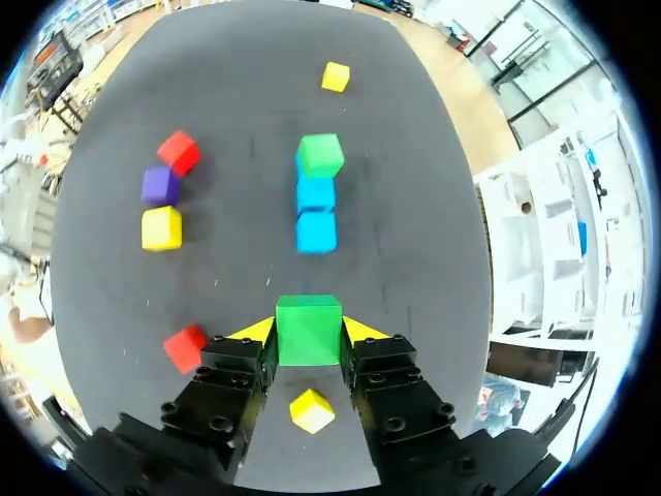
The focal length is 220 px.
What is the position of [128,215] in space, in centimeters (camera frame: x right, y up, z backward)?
(-20.7, 2.8, -17.5)

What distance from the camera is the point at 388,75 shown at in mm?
292

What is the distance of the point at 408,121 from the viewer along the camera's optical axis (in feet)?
0.91

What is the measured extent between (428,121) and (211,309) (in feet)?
1.32

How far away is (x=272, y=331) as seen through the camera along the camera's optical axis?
0.10 meters

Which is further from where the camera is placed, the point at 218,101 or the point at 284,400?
the point at 218,101

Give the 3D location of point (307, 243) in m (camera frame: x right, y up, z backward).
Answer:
(-0.007, -0.002, -0.184)

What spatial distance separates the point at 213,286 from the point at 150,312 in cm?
8.0

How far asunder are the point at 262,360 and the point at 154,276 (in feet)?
0.57

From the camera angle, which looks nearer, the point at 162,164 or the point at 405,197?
the point at 162,164

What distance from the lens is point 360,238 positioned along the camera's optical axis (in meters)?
0.23

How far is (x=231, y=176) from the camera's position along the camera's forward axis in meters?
0.21

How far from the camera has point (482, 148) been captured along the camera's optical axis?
1.44 m

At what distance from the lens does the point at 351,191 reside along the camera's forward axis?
0.23 metres

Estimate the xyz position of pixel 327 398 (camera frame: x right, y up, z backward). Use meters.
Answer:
(0.013, -0.169, -0.189)

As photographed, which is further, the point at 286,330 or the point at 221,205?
the point at 221,205

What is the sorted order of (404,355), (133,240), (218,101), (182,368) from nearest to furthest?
(404,355), (182,368), (133,240), (218,101)

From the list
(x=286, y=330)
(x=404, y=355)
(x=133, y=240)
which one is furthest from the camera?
(x=133, y=240)

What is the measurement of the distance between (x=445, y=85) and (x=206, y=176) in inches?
97.08

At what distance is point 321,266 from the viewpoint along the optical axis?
21.2 cm

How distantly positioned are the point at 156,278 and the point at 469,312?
39.3cm

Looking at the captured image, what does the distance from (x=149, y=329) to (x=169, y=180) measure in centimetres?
15.2

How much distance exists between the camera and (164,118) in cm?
19.9
